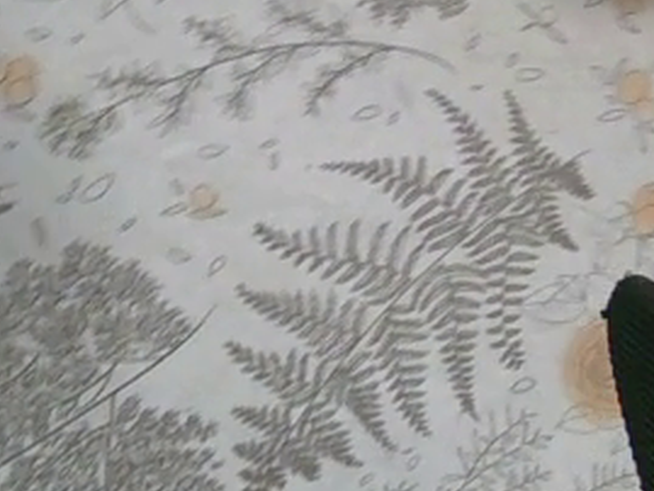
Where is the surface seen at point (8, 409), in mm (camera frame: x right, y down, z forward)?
(-93, 47, 308)

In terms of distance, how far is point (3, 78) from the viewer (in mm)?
295

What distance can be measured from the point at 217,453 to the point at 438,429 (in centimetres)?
7.5

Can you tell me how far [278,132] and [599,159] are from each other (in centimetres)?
11.6

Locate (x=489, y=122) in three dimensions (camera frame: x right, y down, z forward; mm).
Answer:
(54, -41, 346)

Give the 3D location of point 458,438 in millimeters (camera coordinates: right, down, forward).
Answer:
(44, 64, 357)

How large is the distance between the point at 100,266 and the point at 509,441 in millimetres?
152

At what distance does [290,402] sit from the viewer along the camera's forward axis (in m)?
0.336

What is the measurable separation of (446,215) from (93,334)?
0.119m

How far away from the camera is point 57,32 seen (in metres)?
0.298

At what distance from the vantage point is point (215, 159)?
31.8 centimetres

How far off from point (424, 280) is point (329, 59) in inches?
3.11

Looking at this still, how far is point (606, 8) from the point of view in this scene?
1.165 ft

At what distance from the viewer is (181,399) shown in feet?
1.065

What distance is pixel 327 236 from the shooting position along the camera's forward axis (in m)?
0.333

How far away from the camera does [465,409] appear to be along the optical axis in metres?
0.357

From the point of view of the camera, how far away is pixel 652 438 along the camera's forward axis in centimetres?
13.6

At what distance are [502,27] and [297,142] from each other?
0.080 m
